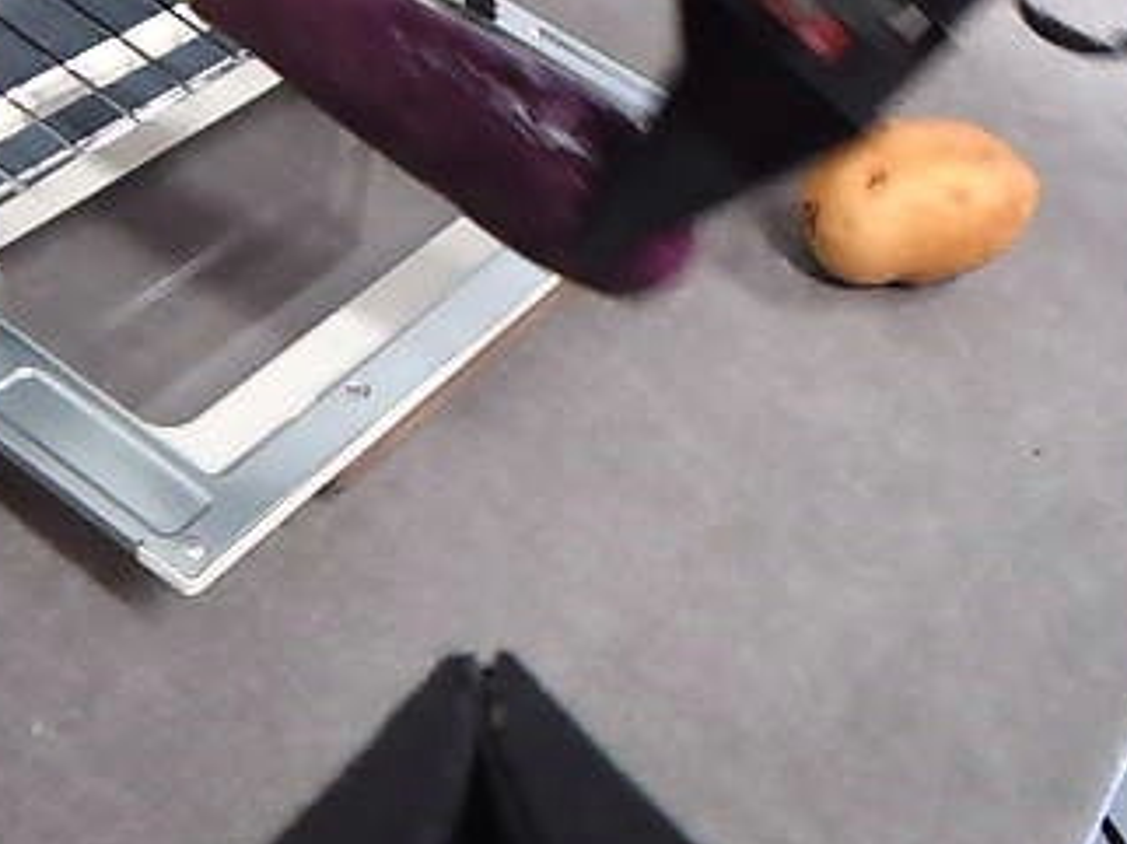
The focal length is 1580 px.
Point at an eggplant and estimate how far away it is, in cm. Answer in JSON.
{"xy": [463, 106], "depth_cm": 38.2}
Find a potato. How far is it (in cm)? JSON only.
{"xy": [929, 194], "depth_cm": 58.3}
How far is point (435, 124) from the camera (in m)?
0.386
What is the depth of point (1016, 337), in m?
0.618
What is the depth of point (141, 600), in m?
0.458
